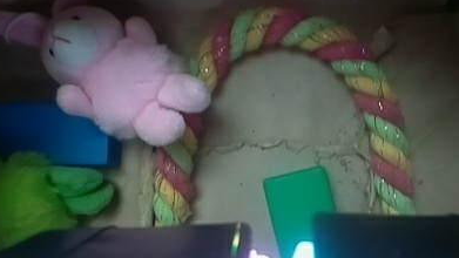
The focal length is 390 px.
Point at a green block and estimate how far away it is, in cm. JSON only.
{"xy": [298, 195], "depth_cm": 18.8}
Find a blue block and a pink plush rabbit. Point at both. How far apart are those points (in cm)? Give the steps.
Blue block: pixel (68, 140), depth ~ 18.2 cm
Pink plush rabbit: pixel (123, 81), depth ~ 16.0 cm
Gap across the image ~ 4.3 cm
Depth gap = 18.2 - 16.0 = 2.2 cm
Straight-line distance = sqrt(gap across the image**2 + depth gap**2) = sqrt(4.3**2 + 2.2**2) = 4.8 cm
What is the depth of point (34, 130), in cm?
18.4
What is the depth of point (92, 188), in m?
0.177
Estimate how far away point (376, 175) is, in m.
0.182
